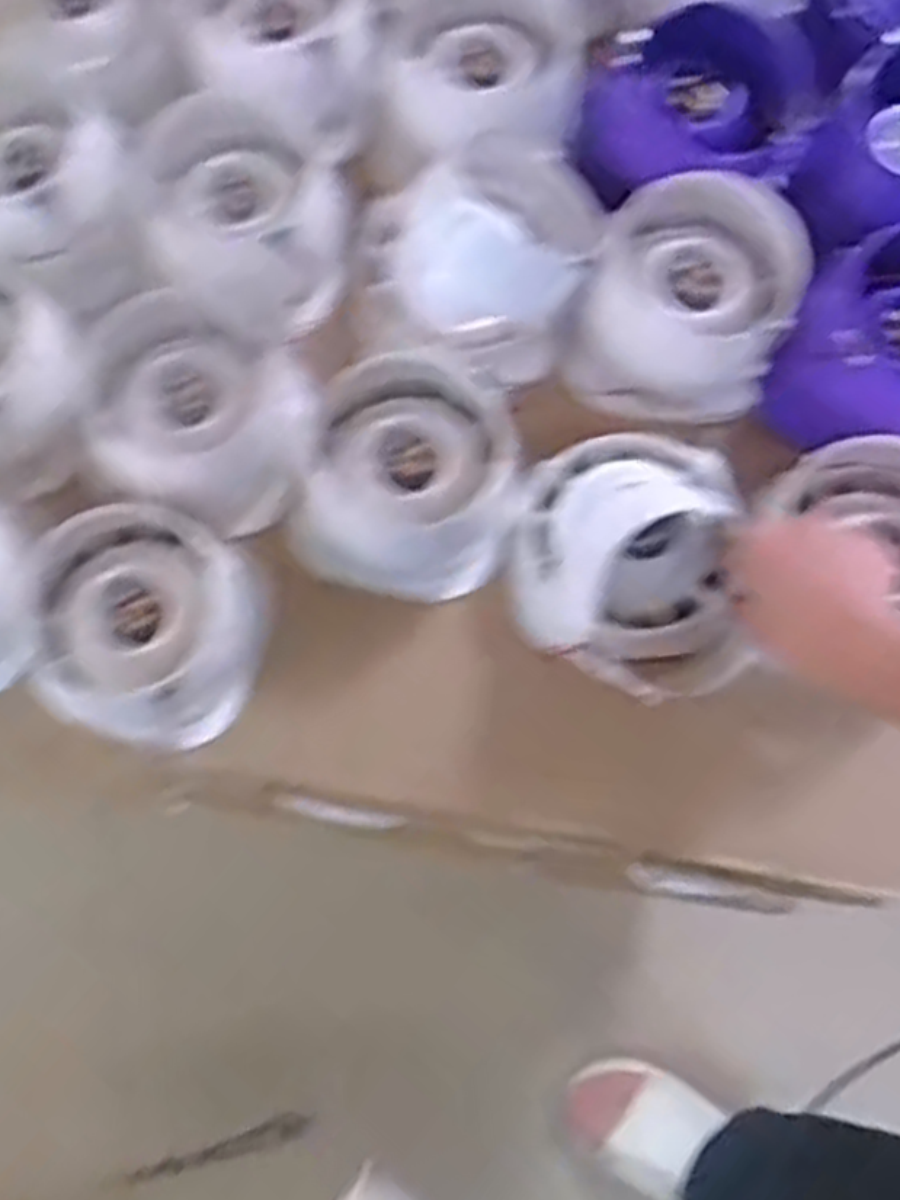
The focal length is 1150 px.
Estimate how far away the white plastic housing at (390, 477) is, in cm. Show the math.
Edge pixels: (407, 351), (407, 601)
Physical size: about 15.9 cm
Size in the image = 601 - 351 = 250 px
Depth = focal length * physical size / size in the image = 1150 * 15.9 / 250 = 73.1 cm
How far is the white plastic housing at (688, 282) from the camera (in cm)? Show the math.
Edge pixels: (731, 172), (645, 419)
Physical size: about 16.9 cm
Size in the image = sqrt((731 - 645)^2 + (419 - 172)^2) = 262 px
Depth = focal length * physical size / size in the image = 1150 * 16.9 / 262 = 74.2 cm
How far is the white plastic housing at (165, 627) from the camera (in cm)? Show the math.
Edge pixels: (152, 504), (152, 749)
Physical size: about 14.8 cm
Size in the image = 749 - 504 = 245 px
Depth = focal length * physical size / size in the image = 1150 * 14.8 / 245 = 69.5 cm
